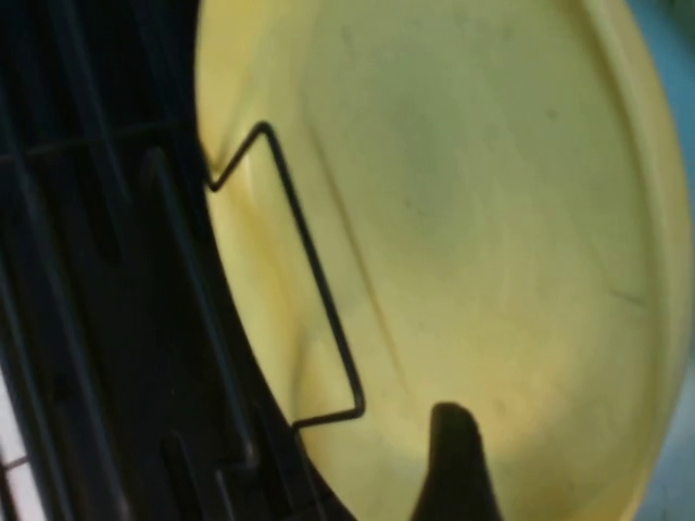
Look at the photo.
Input: Could you estimate how far pixel column 460, row 468 is from the camera in cm?
Output: 9.0
Input: depth from camera for pixel column 441, row 506
(in cm)
Output: 8.2
Input: What's the distance to pixel column 480, row 484 from the camera position in cm?
Output: 8.7
Input: Check: pixel column 462, row 471 nearer than 20 cm to camera? (Y/N)
Output: Y.
Input: How far apart are pixel column 462, row 471 and pixel column 460, row 468 in real space, point to point in cm?
Output: 0.1
Input: Tell me how far it is between pixel column 480, row 484 and pixel column 441, row 506. (in cm)
Output: 0.8
